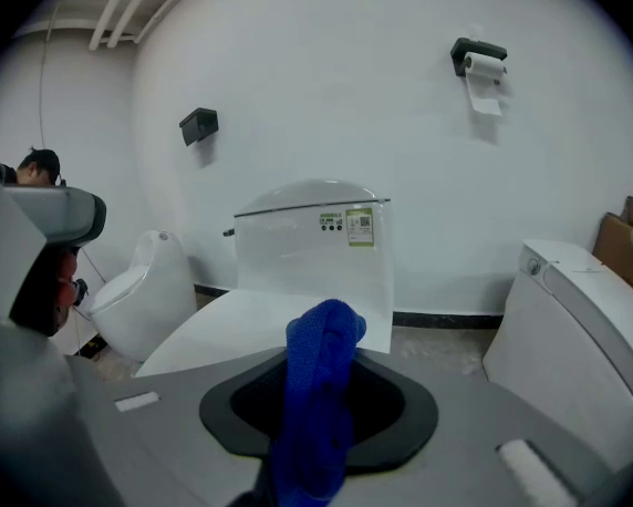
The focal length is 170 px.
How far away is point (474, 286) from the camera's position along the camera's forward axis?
1.693ft

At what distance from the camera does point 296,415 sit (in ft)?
0.210

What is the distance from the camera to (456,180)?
1.391ft

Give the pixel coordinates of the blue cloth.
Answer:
[319,420]

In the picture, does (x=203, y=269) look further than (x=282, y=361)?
Yes

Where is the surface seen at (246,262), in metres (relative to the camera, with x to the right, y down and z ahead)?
(-0.185, 0.024, 0.419)

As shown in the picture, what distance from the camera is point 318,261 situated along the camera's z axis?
35.7cm

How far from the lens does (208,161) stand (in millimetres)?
717

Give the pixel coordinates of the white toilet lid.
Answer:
(267, 320)

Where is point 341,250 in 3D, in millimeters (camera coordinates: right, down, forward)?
(50, -6, 333)

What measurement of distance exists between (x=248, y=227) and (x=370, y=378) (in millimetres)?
403

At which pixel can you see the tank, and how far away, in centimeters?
(315, 254), 35.6 centimeters

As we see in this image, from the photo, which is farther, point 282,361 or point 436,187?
point 436,187

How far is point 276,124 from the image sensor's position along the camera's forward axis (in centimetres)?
55.0

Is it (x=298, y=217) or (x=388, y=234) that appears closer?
(x=388, y=234)

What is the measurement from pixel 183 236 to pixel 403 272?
55.10 inches

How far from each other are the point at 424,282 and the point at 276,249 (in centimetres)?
58.5

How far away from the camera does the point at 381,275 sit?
0.984 feet

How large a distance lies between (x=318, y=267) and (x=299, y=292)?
8.1cm

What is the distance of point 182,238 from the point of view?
3.441ft
